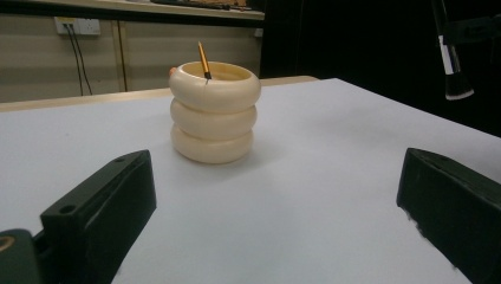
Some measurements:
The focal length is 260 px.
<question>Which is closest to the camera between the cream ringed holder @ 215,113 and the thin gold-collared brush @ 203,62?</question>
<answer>cream ringed holder</answer>
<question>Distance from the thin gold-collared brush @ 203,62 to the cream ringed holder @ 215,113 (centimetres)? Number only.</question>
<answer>8.2</answer>
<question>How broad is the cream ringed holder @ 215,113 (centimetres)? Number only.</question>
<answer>9.5</answer>
